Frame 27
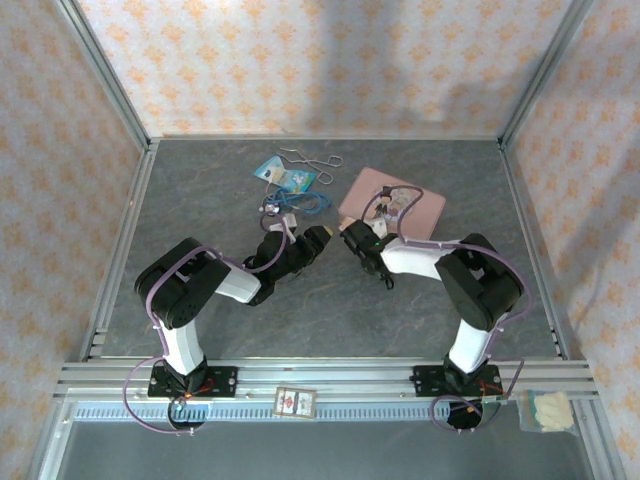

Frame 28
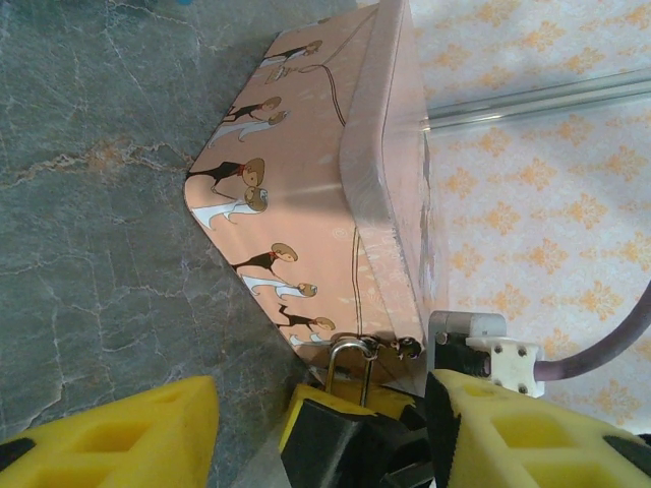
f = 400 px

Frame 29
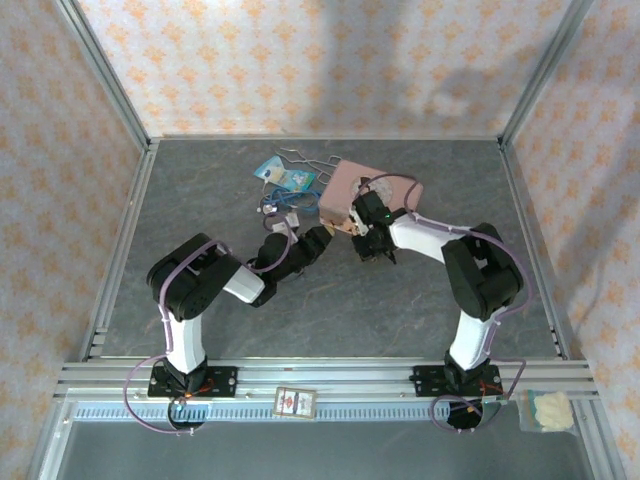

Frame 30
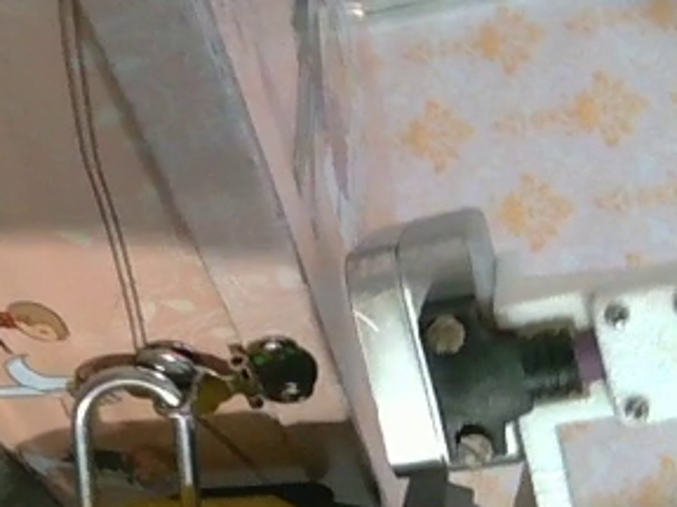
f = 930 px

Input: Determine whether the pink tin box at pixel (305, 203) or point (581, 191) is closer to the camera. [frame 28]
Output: pink tin box at pixel (305, 203)
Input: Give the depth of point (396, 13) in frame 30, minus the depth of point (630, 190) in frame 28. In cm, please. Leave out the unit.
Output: 16.1
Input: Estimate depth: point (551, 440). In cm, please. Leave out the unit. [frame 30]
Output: 15.0
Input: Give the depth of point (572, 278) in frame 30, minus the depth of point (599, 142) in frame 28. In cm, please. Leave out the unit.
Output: -49.7
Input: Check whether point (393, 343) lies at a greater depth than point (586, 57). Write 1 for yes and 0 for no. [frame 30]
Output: 0
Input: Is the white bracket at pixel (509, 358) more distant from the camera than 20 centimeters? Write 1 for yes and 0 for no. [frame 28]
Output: 0
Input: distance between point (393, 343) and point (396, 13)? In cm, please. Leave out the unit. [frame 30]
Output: 65.8
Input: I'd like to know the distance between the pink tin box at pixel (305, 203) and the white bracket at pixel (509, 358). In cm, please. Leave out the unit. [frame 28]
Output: 9.8
